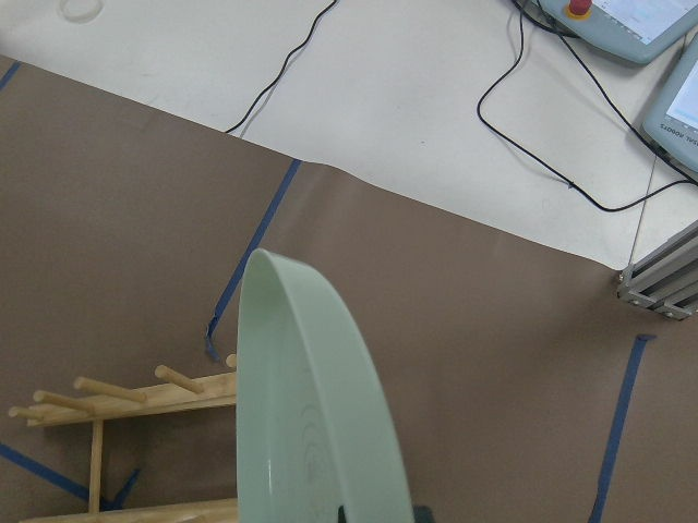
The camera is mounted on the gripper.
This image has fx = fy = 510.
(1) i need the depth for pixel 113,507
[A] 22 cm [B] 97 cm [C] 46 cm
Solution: [C] 46 cm
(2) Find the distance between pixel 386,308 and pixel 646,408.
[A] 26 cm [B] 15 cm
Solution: [A] 26 cm
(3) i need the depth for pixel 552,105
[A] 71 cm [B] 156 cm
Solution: [A] 71 cm
